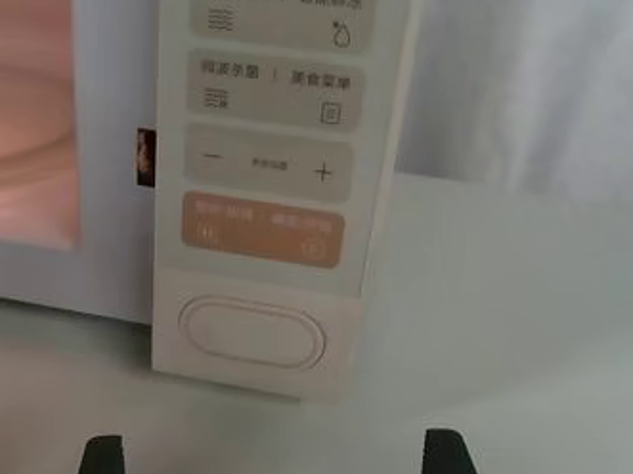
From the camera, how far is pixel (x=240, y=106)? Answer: about 250 millimeters
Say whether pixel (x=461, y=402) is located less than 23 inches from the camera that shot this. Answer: yep
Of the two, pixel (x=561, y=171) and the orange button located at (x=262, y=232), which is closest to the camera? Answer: the orange button located at (x=262, y=232)
